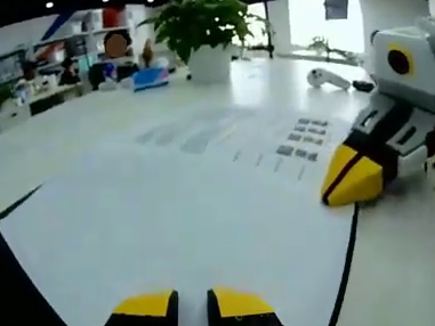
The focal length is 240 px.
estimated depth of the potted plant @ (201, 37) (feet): 2
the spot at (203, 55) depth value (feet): 2
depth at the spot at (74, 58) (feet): 11
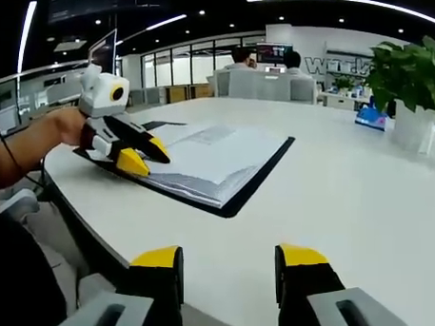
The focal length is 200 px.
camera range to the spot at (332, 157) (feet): 1
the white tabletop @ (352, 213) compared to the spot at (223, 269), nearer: spot at (223, 269)
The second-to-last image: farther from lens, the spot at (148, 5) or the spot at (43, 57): spot at (148, 5)
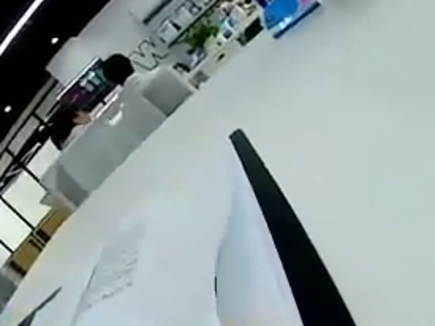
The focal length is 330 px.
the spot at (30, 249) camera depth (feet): 16
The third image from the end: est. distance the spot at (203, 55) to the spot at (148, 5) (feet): 22
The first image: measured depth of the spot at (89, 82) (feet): 5
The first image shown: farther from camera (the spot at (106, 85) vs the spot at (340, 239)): spot at (106, 85)
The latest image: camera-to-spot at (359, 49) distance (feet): 1
